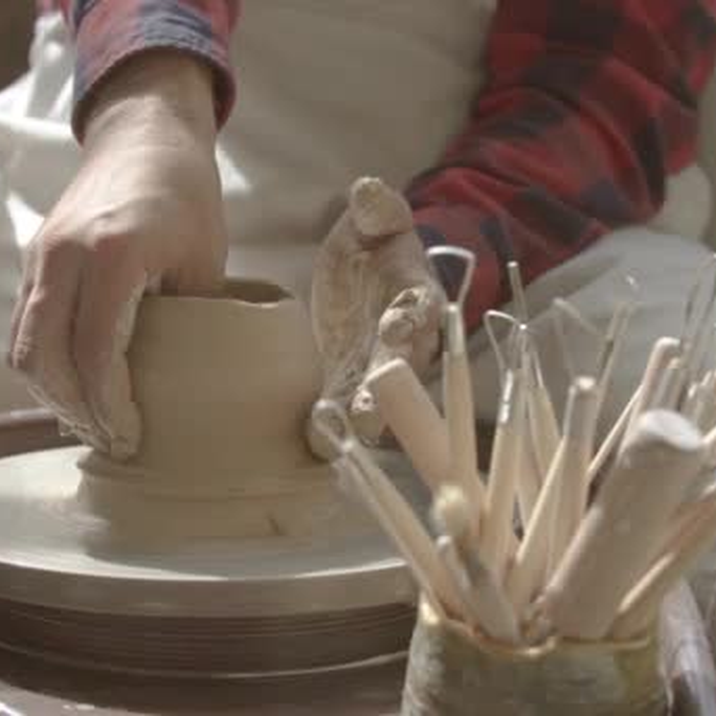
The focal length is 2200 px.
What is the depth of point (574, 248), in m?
1.52
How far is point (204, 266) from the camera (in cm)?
119.1
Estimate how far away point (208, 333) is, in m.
1.14
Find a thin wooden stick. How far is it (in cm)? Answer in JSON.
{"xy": [505, 470], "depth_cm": 87.4}
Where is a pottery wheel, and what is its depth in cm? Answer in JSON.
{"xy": [162, 570], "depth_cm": 107.4}
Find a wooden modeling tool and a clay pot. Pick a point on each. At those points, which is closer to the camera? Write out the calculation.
Wooden modeling tool: at (459, 384), depth ≈ 88.4 cm
Clay pot: at (220, 421), depth ≈ 114.6 cm
Depths: 88.4 < 114.6
Answer: wooden modeling tool
